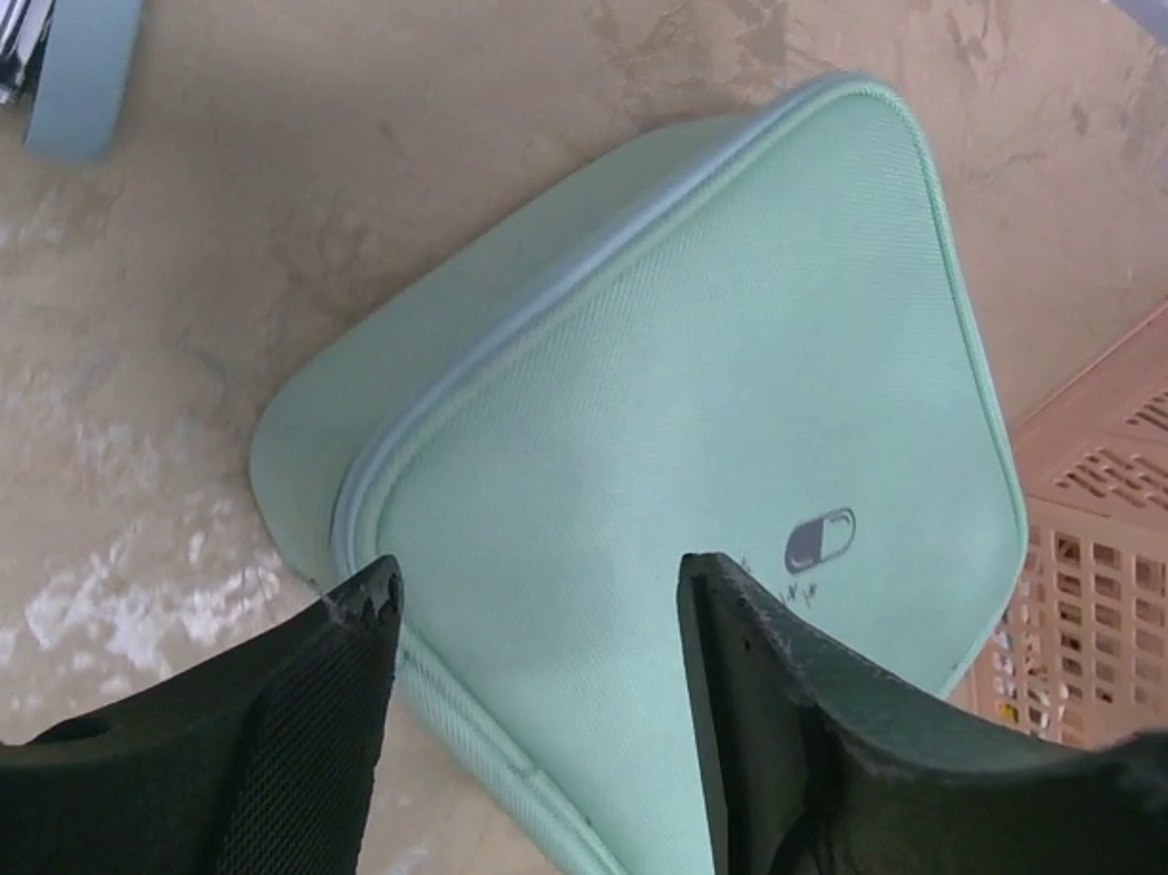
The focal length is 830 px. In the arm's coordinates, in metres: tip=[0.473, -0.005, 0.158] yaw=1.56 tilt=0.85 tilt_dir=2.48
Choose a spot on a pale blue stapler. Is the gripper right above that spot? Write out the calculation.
Pale blue stapler: pixel (14, 44)
Going straight down, the gripper lands at: (441, 507)
Gap right in the picture ~ -0.071 m
Gap up in the picture ~ 0.103 m
Picture right, in the arm's axes = (cos(yaw), sin(yaw)) = (cos(1.56), sin(1.56)) = (0.011, 1.000)
Picture up, in the arm's axes = (-sin(yaw), cos(yaw)) = (-1.000, 0.011)
Move = gap right * picture right + gap up * picture up = -0.071 * (0.011, 1.000) + 0.103 * (-1.000, 0.011) = (-0.104, -0.070) m
Goal = tip + move = (0.473, -0.005) + (-0.104, -0.070) = (0.369, -0.075) m
Distance to move = sqrt((-0.104)**2 + (-0.070)**2) = 0.125 m
Lined up (within 0.02 m)? 0.125 >= 0.02, so no
